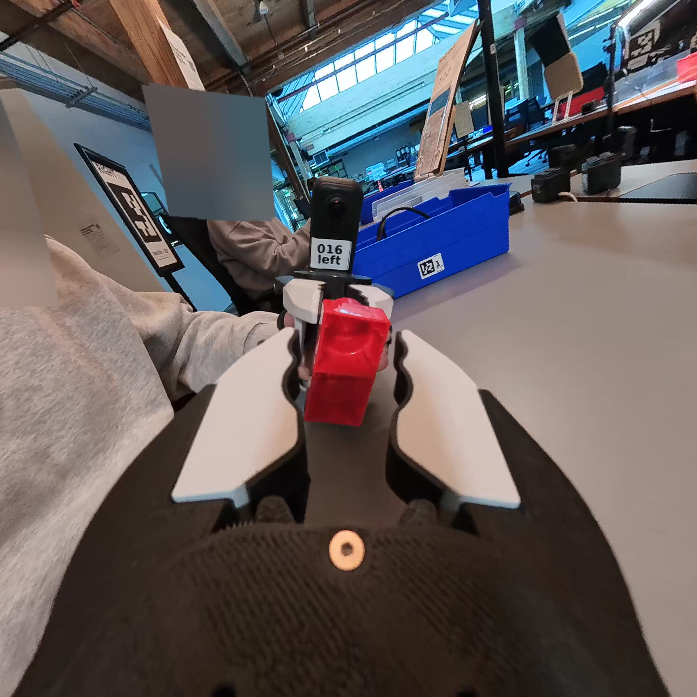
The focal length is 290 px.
Q1. What depth would a depth sensor at the camera report for the brick at (347,362) (metres)? Just the number.
A1. 0.138

Q2. What depth would a depth sensor at the camera report for the blue bin at (433,241) (metres)? Just the number.
A2. 0.458

Q3. What depth would a depth sensor at the camera report for the table at (565,339) (metres)? Just the number.
A3. 0.268

Q4. What depth would a depth sensor at the camera report for the spot at (590,338) (metres)? Just the number.
A4. 0.256

